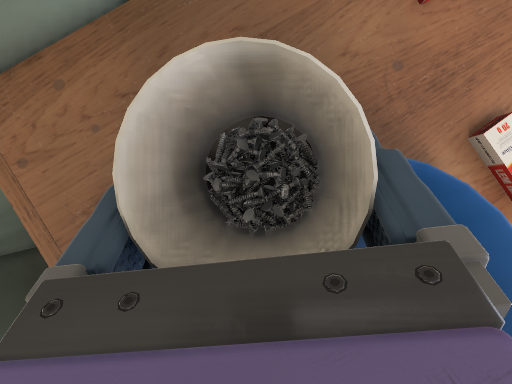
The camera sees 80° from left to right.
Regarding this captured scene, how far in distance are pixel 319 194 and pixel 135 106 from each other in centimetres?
9.9

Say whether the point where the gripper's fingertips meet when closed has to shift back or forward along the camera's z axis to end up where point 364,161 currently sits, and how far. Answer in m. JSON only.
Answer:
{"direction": "back", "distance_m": 0.058}

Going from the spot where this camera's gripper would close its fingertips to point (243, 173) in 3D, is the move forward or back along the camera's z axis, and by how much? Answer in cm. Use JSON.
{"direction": "forward", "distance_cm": 2.7}

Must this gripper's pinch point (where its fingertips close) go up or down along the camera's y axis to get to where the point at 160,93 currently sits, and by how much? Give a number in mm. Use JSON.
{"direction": "up", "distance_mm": 18}

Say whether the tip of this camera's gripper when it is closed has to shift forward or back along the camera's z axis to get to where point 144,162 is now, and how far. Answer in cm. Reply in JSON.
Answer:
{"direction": "back", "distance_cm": 3.8}

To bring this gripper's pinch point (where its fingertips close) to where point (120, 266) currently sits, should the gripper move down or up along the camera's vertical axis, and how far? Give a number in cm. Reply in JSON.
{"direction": "down", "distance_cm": 4.1}

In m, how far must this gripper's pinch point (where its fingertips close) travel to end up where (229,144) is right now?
0.029

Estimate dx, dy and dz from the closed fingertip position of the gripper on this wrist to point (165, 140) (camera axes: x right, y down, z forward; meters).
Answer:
(-0.036, -0.005, -0.027)

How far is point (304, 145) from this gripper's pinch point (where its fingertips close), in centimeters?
3.3

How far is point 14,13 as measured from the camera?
10.21 inches

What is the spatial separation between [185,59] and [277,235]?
0.319 feet

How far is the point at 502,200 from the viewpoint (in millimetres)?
322

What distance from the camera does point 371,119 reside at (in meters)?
0.319

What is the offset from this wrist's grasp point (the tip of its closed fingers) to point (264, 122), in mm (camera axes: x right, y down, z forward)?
(6, -22, 14)

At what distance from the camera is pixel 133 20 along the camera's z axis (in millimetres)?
311

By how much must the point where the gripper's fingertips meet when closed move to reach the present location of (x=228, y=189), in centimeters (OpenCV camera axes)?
(-1.5, 1.4, 2.1)

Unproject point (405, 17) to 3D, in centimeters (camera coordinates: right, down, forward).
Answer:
(15.8, -18.5, 32.2)

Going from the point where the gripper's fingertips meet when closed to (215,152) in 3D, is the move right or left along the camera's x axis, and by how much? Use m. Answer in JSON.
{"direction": "left", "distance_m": 0.023}

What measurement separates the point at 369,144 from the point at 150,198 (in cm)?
8.1

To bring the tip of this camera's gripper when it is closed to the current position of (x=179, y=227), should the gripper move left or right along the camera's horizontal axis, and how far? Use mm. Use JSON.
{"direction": "left", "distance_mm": 31}
